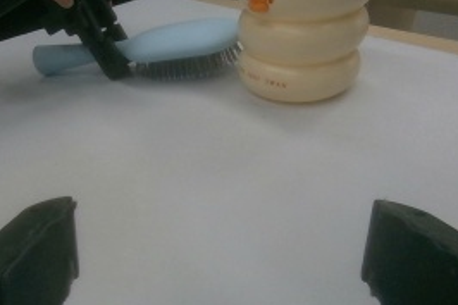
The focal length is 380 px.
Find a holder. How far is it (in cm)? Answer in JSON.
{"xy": [303, 43], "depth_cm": 27.6}
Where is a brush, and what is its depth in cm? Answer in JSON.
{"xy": [166, 43], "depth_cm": 35.2}
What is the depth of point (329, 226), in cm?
20.8
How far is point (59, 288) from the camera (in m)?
0.08
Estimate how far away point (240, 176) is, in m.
0.25
